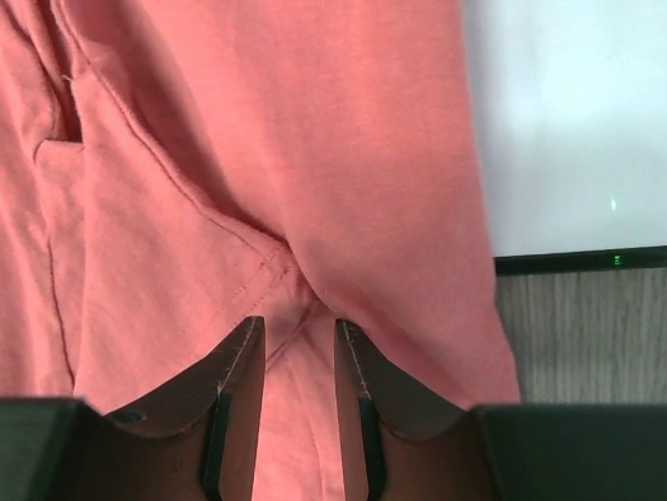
Should the jaws be shifted right to match up with the white board at (591, 54)?

yes

What's the distance from my viewpoint to the salmon t-shirt at (156, 154) (mm)? Just the number.

145

How far left or right should I steer the arm to line up with the salmon t-shirt at (156, 154) (mm)?

41 left

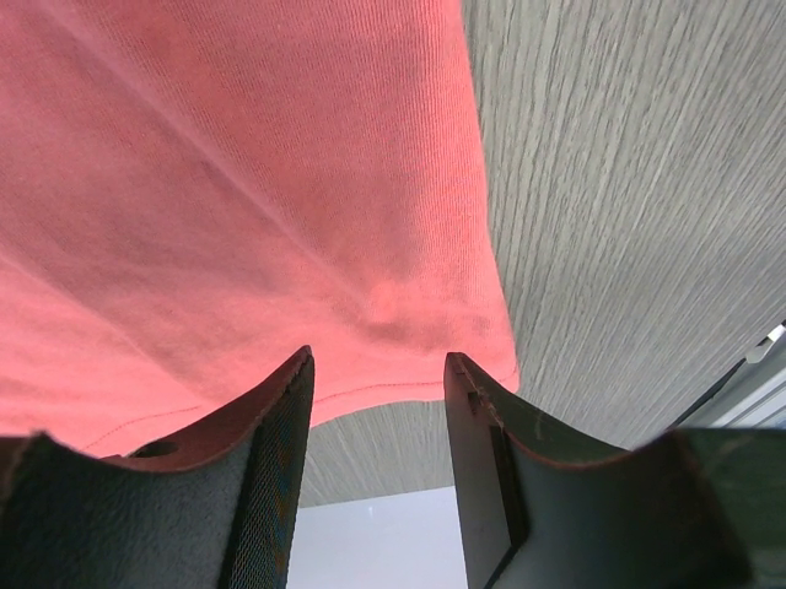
Should the jaws be shifted right to match up with the salmon t-shirt at (241, 183)?

no

What's the distance from my viewpoint to the salmon t-shirt at (241, 183) (mm)? Just the number.

124

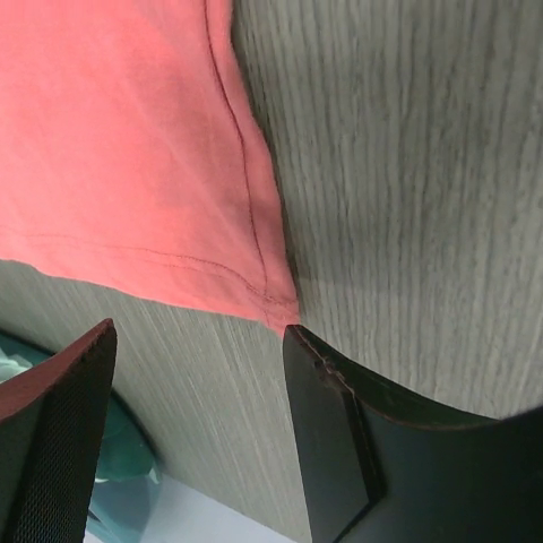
Should the jaws be shifted right to match up with the salmon t-shirt at (78, 140)?

no

What's the distance from my viewpoint to the salmon t-shirt at (78, 140) (mm)? Just the number.

177

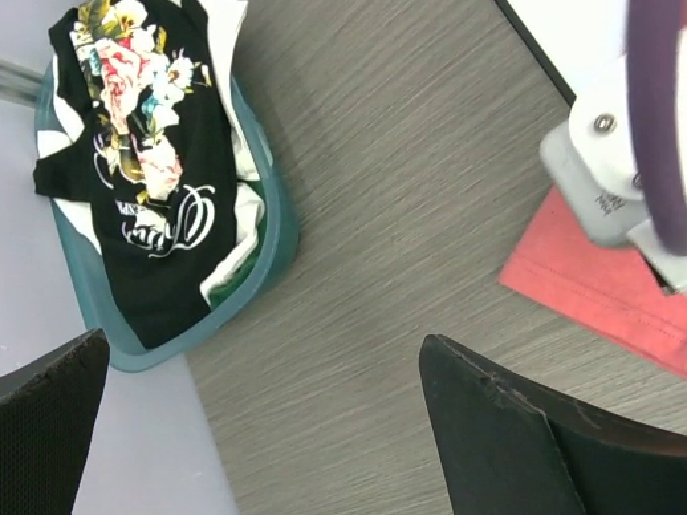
Should the jaws be shifted right to match up with the teal basket at (130, 357)?

no

What's the distance from my viewpoint to the teal basket at (130, 357) (mm)? Just the number.

457

